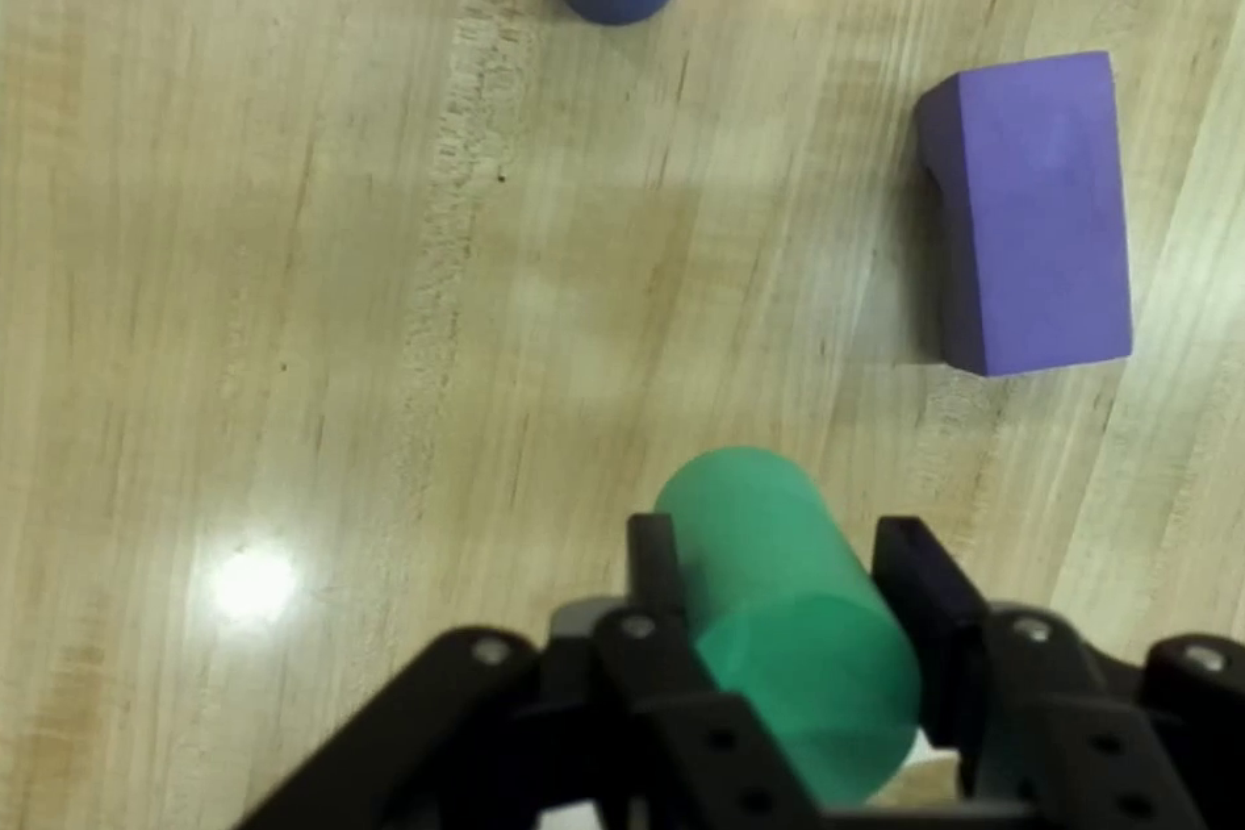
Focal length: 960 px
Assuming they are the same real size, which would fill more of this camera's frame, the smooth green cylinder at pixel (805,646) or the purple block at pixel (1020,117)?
the smooth green cylinder

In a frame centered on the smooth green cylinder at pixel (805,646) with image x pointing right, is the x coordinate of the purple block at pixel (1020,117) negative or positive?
positive

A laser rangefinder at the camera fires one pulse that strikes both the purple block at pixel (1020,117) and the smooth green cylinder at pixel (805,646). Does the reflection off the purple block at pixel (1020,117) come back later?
yes

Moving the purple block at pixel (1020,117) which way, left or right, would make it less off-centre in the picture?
left

